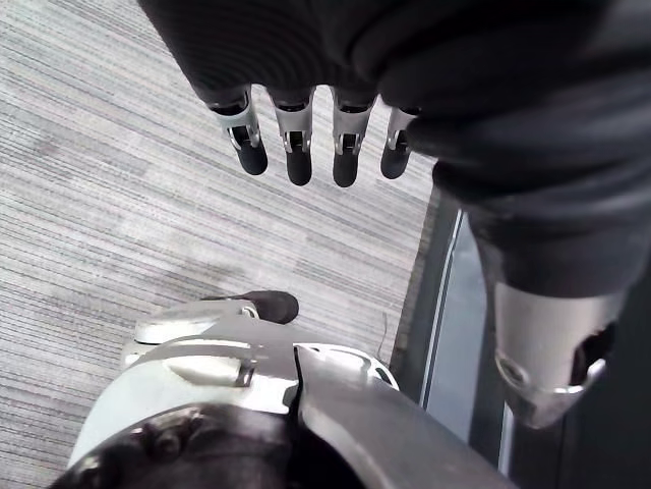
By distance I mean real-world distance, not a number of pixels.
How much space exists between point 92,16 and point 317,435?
0.800 meters

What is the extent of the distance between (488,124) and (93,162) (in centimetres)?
65.1

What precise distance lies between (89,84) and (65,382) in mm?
497

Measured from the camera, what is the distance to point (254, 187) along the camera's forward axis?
1.985ft

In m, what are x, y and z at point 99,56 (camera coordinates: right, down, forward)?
(-0.422, -0.355, 0.550)

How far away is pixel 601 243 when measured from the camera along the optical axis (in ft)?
0.205

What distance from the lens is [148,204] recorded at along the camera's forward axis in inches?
21.22

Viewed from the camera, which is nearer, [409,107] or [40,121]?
[409,107]

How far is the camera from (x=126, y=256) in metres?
0.517

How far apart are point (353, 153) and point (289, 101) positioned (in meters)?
0.053

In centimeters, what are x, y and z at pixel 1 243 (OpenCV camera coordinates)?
(-50.5, -1.6, 46.2)

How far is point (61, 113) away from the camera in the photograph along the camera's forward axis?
51.7 centimetres

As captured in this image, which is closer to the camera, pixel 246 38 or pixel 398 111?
pixel 246 38

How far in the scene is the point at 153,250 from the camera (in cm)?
53.0

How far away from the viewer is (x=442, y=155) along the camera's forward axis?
0.068 metres

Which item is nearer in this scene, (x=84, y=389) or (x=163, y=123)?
(x=84, y=389)

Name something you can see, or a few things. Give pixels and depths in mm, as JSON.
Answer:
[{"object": "floor", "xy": [121, 205], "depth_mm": 526}]

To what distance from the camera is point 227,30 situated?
0.222ft
